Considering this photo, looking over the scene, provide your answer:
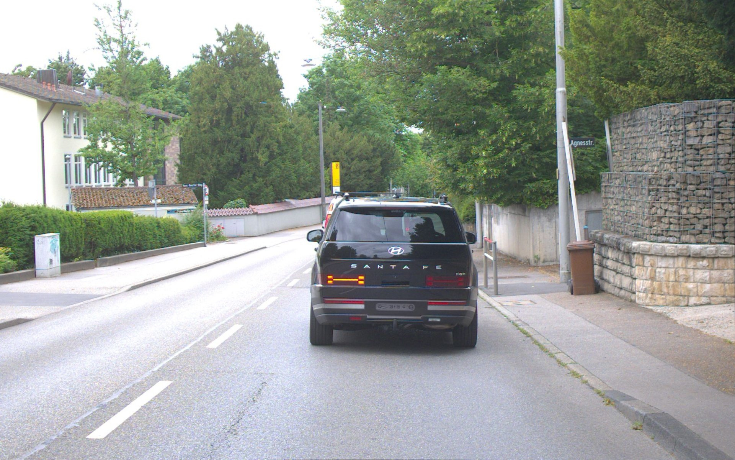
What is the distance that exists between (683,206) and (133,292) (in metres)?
13.2

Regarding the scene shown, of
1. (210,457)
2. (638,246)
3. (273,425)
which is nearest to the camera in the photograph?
(210,457)

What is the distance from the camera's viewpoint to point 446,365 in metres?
13.4

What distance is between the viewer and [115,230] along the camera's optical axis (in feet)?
136

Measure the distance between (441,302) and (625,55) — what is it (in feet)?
34.1

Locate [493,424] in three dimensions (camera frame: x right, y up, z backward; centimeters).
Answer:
(95, -147, -972)

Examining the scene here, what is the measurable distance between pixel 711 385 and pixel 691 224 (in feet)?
24.6

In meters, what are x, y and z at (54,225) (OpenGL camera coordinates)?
(-8.04, 0.00, -33.91)

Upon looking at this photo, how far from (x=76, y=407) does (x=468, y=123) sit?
28.3 metres

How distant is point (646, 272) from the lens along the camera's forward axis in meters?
19.7

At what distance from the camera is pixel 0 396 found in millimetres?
11273

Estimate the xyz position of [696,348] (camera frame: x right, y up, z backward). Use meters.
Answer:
(3.62, -1.34, -14.36)

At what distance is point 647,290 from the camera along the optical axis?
19534 mm

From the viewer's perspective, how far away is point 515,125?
32686mm

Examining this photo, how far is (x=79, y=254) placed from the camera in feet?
122

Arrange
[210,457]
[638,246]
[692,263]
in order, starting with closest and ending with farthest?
1. [210,457]
2. [692,263]
3. [638,246]

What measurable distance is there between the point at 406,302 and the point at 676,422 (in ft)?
16.4

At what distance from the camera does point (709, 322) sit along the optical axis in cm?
1683

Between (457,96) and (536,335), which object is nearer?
(536,335)

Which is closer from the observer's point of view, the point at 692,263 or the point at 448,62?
the point at 692,263

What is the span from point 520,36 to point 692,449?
26.4 meters

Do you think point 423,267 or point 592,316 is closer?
point 423,267

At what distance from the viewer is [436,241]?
13905 millimetres
